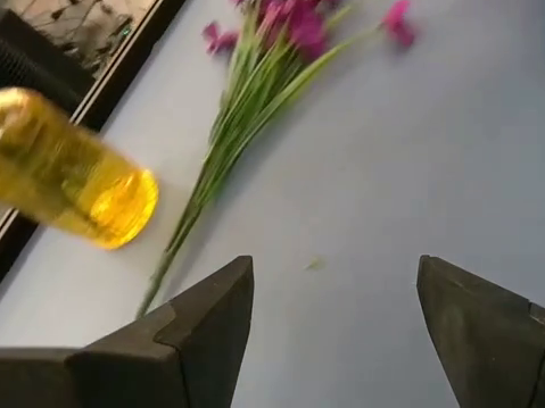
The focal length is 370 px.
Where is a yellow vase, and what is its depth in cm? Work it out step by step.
Location: (23, 157)
Opposite edges: (13, 206), (57, 109)
Apparent size = sqrt((57 - 13)^2 + (206 - 109)^2) = 107 px
Real size ≈ 6.1 cm
Depth = focal length * real size / apparent size = 370 * 6.1 / 107 = 21.1 cm
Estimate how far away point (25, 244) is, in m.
0.32
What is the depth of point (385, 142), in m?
0.20
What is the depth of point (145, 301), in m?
0.23
